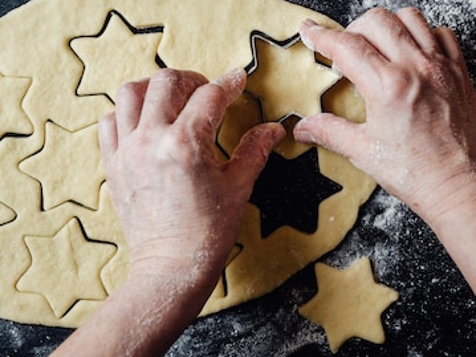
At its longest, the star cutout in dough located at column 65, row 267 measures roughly 47 millimeters.
